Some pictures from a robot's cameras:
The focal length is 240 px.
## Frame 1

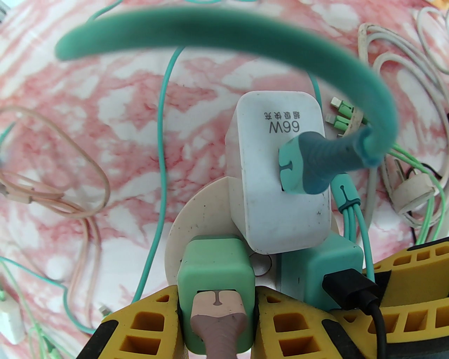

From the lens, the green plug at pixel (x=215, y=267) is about 2.8 inches away.
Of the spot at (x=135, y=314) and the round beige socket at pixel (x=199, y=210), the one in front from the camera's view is the spot at (x=135, y=314).
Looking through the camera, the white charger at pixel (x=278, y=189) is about 2.7 inches away.
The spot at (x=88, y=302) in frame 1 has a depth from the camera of 6.1 inches.
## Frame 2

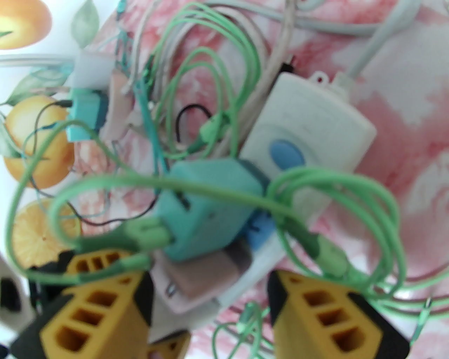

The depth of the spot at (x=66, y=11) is 13.3 inches.
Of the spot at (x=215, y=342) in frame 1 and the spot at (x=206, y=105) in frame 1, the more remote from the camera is the spot at (x=206, y=105) in frame 1.
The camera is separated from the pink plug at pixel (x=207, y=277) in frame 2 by 4.1 inches.
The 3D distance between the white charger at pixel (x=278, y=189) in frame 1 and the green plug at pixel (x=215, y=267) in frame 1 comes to 1.2 inches.
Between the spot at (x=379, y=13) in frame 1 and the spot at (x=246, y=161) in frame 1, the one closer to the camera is the spot at (x=246, y=161) in frame 1.
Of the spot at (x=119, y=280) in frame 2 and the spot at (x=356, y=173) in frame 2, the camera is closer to the spot at (x=119, y=280) in frame 2.
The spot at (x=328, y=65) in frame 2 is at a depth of 4.2 inches.
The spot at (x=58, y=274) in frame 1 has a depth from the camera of 6.2 inches.
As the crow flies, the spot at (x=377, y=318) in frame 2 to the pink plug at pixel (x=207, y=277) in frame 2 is 3.2 inches.
